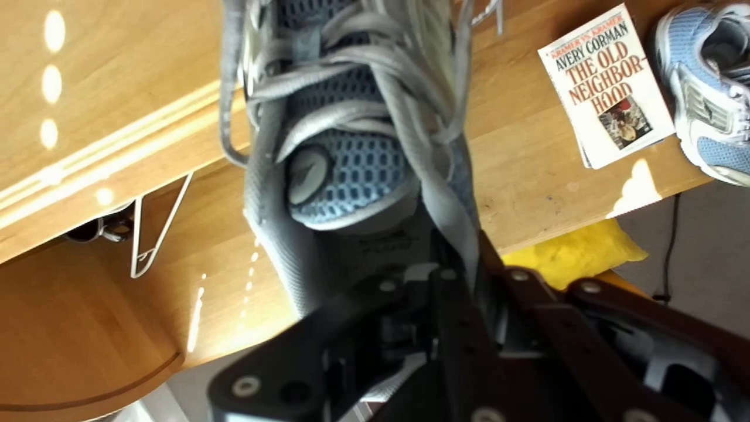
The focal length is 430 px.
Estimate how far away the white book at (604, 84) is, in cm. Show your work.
True size ≈ 17.5 cm
Edges: (581, 26), (632, 151)
Size in the image = √((632 − 581)² + (151 − 26)²) = 135 px
Distance = focal length × true size ÷ size in the image = 430 × 17.5 ÷ 135 = 55.7 cm
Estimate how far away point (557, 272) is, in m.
0.929
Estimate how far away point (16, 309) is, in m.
0.589
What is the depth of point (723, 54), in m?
0.513
